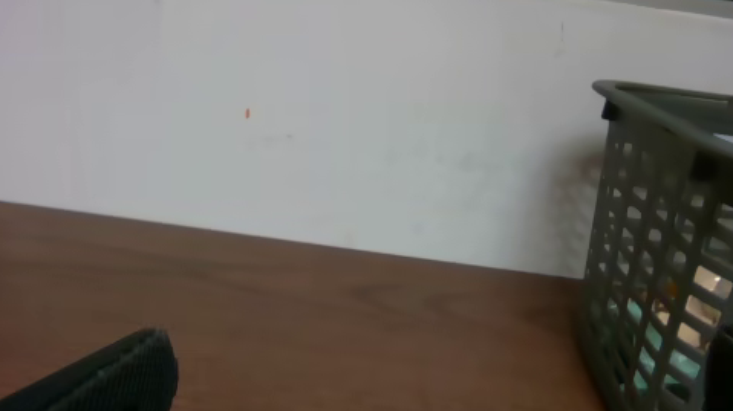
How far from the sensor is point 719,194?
0.900 feet

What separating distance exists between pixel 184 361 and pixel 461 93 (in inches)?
21.72

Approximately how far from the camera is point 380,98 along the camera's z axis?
606 millimetres

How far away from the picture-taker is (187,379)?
0.285 feet

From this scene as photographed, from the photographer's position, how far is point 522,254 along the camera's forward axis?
26.18 inches

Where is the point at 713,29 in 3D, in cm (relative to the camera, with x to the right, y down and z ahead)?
(40.3, -20.4, 53.1)

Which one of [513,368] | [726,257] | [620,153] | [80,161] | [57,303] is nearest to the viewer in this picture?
[726,257]

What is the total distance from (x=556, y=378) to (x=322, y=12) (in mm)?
471

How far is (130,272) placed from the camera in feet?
1.937

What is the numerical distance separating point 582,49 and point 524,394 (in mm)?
389

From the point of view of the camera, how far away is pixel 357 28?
0.578m

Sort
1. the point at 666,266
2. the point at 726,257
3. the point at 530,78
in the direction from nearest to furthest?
the point at 726,257
the point at 666,266
the point at 530,78

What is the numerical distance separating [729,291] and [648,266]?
7.2cm

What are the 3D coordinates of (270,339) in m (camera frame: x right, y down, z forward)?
(-0.093, 0.131, 0.503)

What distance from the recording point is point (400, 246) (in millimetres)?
681

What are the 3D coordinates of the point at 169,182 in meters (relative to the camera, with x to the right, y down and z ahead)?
(-0.260, -0.032, 0.684)

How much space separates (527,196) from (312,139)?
286mm

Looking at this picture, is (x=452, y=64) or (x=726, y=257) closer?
(x=726, y=257)

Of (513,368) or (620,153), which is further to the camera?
(513,368)

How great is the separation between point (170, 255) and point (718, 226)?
568mm

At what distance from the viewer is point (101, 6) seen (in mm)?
606

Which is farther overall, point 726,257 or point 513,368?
point 513,368

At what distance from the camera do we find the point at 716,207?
0.279 metres
